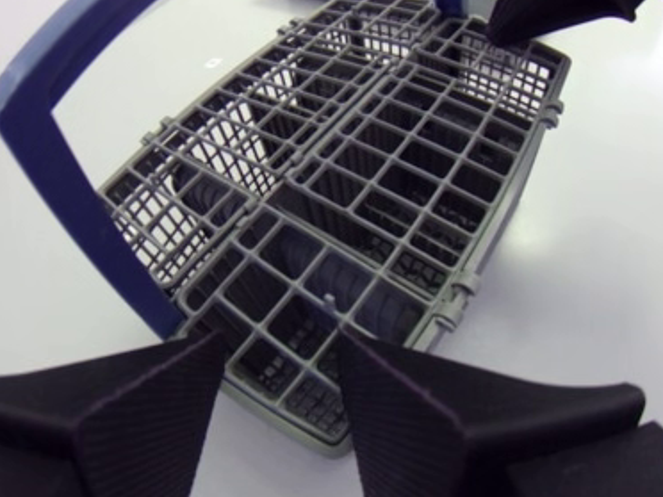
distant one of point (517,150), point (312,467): point (312,467)
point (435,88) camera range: 174 millimeters
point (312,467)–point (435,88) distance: 204 millimeters
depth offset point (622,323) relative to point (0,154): -187 millimeters
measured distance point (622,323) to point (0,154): 688 millimeters
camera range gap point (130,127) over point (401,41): 182 millimeters
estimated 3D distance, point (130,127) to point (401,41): 307 millimeters
